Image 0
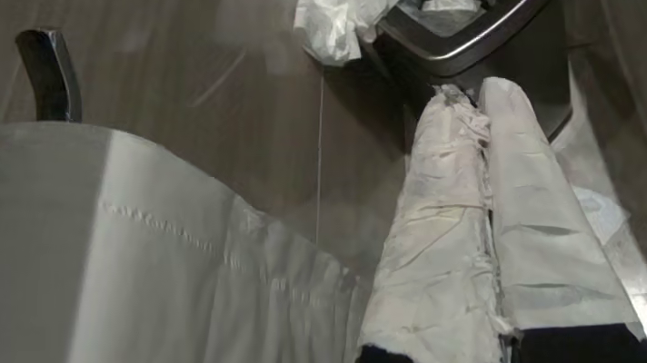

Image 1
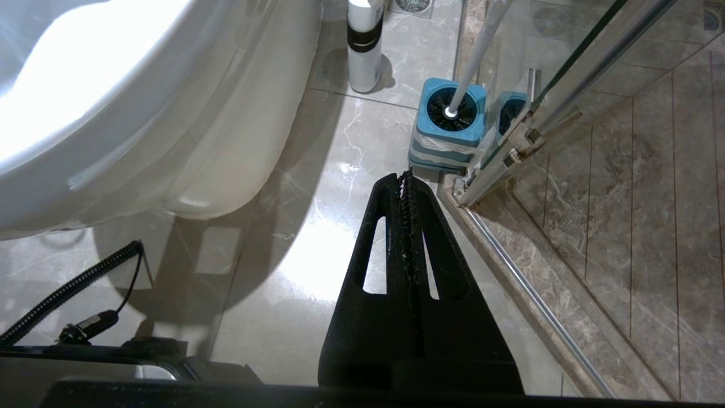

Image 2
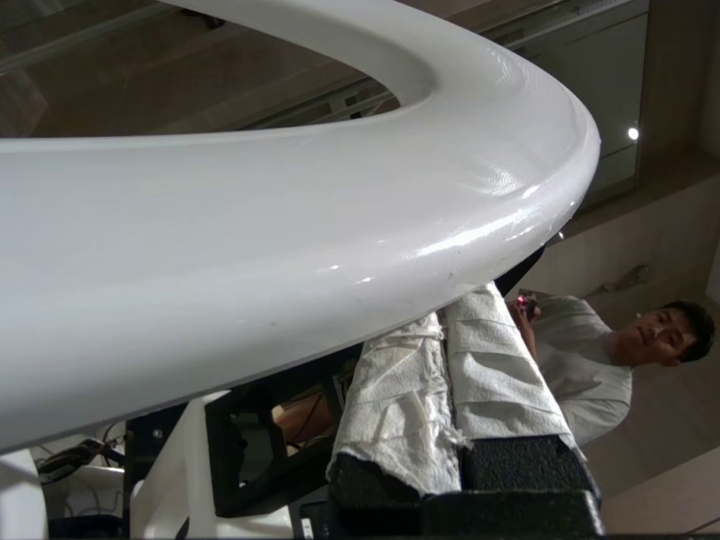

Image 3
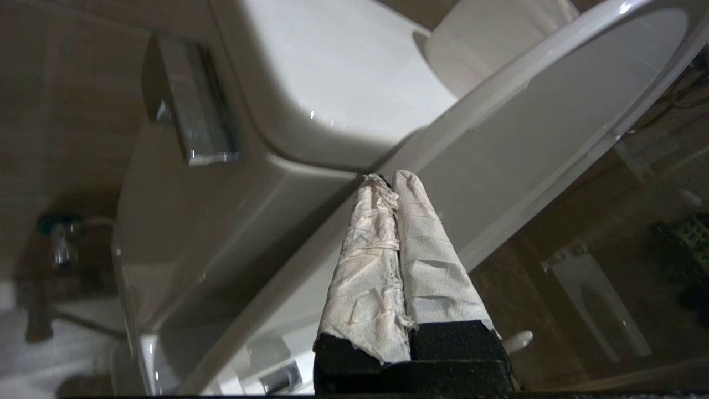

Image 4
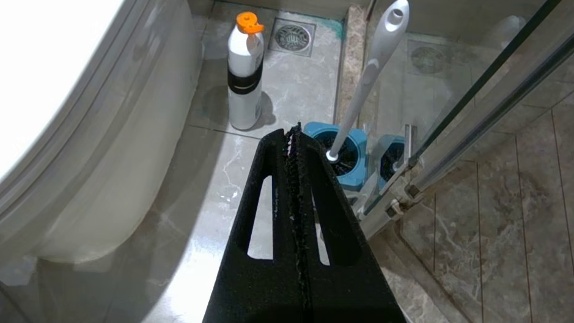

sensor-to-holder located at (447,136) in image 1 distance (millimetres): 537
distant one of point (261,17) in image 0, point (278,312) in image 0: point (261,17) in image 0
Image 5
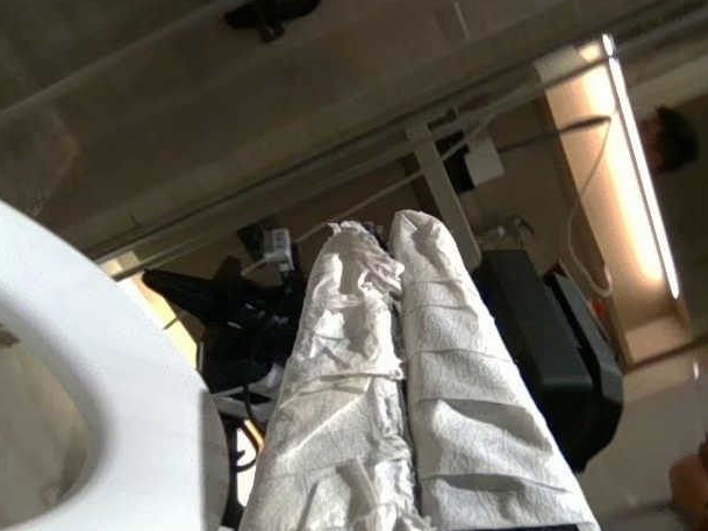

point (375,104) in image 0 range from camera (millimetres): 688
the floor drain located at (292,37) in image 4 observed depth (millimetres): 891
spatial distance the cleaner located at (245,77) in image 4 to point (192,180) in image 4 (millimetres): 221
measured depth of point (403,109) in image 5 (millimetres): 1293
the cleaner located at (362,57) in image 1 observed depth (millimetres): 633
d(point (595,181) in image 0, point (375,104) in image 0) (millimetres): 282
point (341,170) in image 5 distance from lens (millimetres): 1322
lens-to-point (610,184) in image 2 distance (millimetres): 2030
